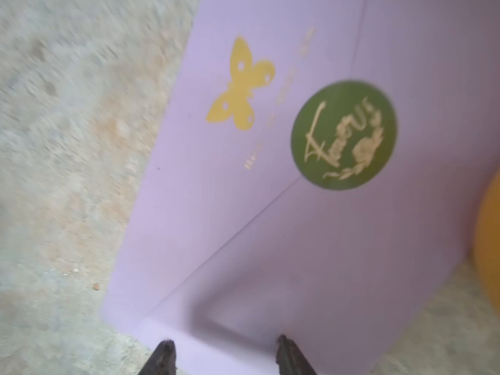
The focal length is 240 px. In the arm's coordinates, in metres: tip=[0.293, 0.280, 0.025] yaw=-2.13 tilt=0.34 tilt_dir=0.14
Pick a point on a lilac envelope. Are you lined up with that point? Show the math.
Lilac envelope: at (301, 243)
Where the gripper would land: (232, 328)
Gap right in the picture ≈ 0.026 m
Gap up in the picture ≈ 0.039 m
Picture right, in the arm's axes = (cos(yaw), sin(yaw)) = (cos(-2.13), sin(-2.13)) = (-0.531, -0.848)
Picture up, in the arm's axes = (-sin(yaw), cos(yaw)) = (0.848, -0.531)
Move = gap right · picture right + gap up · picture up = 0.026 · (-0.531, -0.848) + 0.039 · (0.848, -0.531) = (0.019, -0.043) m
Target = tip + move = (0.293, 0.280) + (0.019, -0.043) = (0.312, 0.237) m
Length of the move = √(0.019² + (-0.043)²) = 0.047 m
Lined up (within 0.02 m)? 0.047 ≥ 0.02, so no
